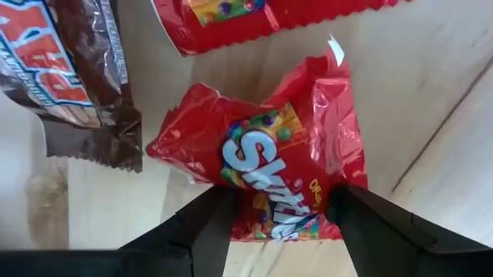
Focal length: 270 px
Is the brown PayDay bar positioned to the left or right of the gripper in this frame? Reply in plain English. Answer: Relative to my fingers, the brown PayDay bar is on my left.
What is the two-direction offset between the gripper axis and the red candy at pixel (279, 149)? Use inches. Reply in plain English. Answer: The lateral and vertical move bringing the gripper in line with the red candy at pixel (279, 149) is 0.3 inches left and 1.1 inches up.
Where does the brown PayDay bar lie vertically with respect to the gripper's line of approach, according to the wrist camera? Use inches. Reply in plain English. Answer: On the wrist cam picture, the brown PayDay bar is away from where the fingers aim, vertically, by 2.0 inches up.
